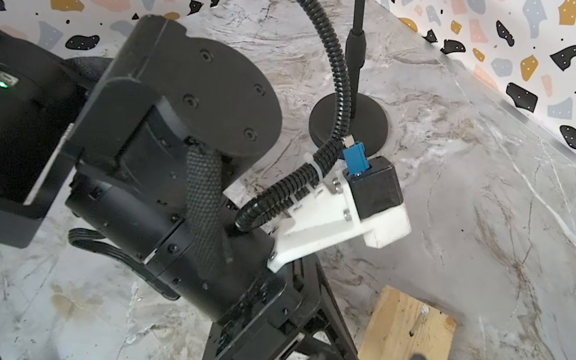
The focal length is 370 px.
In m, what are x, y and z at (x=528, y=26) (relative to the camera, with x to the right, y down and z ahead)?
(0.357, -0.213, 0.490)

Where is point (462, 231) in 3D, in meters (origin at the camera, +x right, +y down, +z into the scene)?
(0.216, 0.060, 0.435)

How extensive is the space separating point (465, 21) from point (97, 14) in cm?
61.9

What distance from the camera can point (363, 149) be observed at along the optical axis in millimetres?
233

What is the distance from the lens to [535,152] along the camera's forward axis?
1.613 ft

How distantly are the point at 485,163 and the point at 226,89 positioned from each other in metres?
0.436

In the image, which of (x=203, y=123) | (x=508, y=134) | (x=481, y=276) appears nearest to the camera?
(x=203, y=123)

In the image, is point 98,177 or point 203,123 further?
point 98,177

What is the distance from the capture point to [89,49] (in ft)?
2.384

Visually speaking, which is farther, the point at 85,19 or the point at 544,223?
the point at 85,19

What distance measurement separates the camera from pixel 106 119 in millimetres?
171

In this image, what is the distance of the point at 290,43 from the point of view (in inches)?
25.54

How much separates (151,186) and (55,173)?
40 millimetres

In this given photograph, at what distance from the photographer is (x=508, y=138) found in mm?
509

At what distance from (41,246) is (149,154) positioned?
1.196ft

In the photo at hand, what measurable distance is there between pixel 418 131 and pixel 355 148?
33.2cm

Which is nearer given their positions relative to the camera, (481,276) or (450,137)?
(481,276)

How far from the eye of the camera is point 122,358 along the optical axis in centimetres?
40.1

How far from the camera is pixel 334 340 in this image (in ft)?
0.777

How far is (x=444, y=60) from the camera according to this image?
0.608 m

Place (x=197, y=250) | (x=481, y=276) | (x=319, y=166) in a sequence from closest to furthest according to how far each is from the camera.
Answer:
(x=197, y=250) → (x=319, y=166) → (x=481, y=276)

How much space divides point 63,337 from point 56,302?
0.037 metres

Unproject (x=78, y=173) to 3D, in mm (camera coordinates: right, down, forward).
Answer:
(-99, -4, 210)
